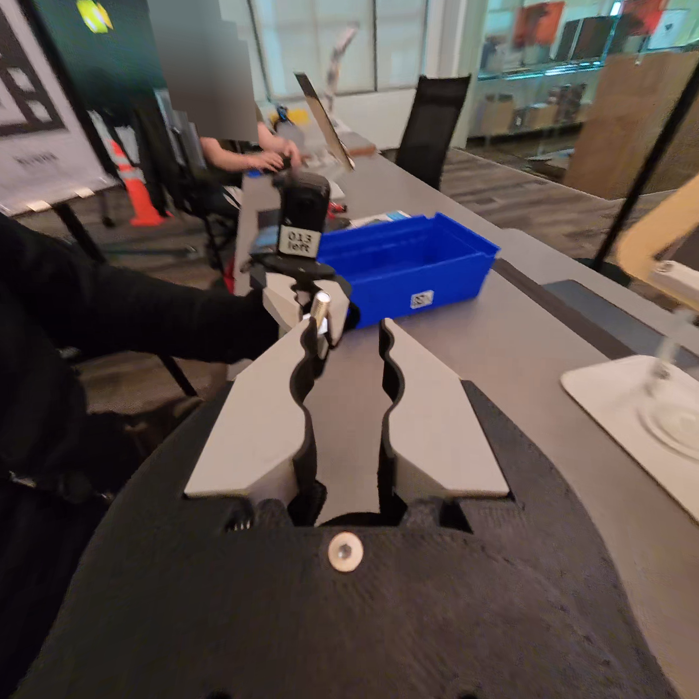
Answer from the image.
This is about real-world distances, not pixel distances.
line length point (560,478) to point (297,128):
2.21 metres
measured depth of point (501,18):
3.76 metres
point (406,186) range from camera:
1.21 metres
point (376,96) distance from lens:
4.25 metres
